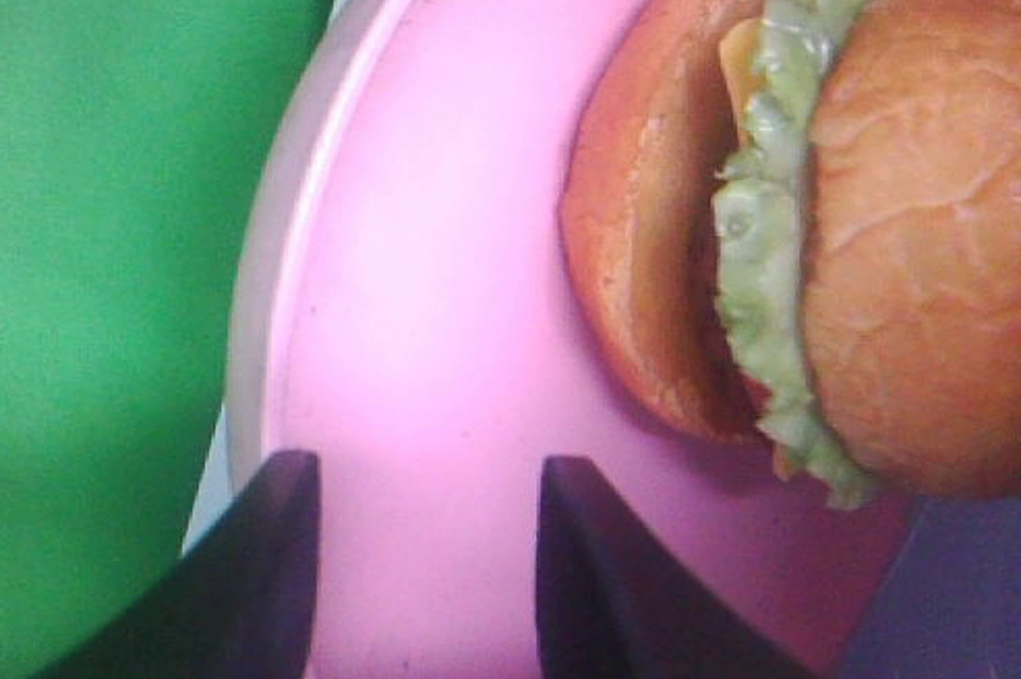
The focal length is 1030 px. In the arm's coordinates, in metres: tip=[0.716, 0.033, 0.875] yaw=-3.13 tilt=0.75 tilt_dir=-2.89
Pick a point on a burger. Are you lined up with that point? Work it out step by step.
Burger: at (930, 131)
Where the gripper would land if it went straight down: (50, 335)
Offset right in the image ≈ 0.093 m
Offset up in the image ≈ 0.042 m
Image right, in the arm's axes = (cos(yaw), sin(yaw)) = (cos(-3.13), sin(-3.13)) = (-1.000, -0.012)
Image up, in the arm's axes = (-sin(yaw), cos(yaw)) = (0.012, -1.000)
Move = offset right * image right + offset up * image up = 0.093 * (-1.000, -0.012) + 0.042 * (0.012, -1.000) = (-0.092, -0.043) m
Goal = tip + move = (0.716, 0.033) + (-0.092, -0.043) = (0.624, -0.010) m
Length of the move = sqrt((-0.092)^2 + (-0.043)^2) = 0.102 m
Lined up (within 0.02 m)? 0.102 >= 0.02, so no
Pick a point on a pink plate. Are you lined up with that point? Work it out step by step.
Pink plate: at (411, 346)
Where the gripper would land if it went straight down: (50, 335)
Offset right in the image ≈ 0.044 m
Offset up in the image ≈ 0.000 m
Image right, in the arm's axes = (cos(yaw), sin(yaw)) = (cos(-3.13), sin(-3.13)) = (-1.000, -0.012)
Image up, in the arm's axes = (-sin(yaw), cos(yaw)) = (0.012, -1.000)
Move = offset right * image right + offset up * image up = 0.044 * (-1.000, -0.012) + 0.000 * (0.012, -1.000) = (-0.044, -0.001) m
Goal = tip + move = (0.716, 0.033) + (-0.044, -0.001) = (0.672, 0.032) m
Length of the move = sqrt((-0.044)^2 + (-0.001)^2) = 0.044 m
Lined up (within 0.02 m)? 0.044 >= 0.02, so no
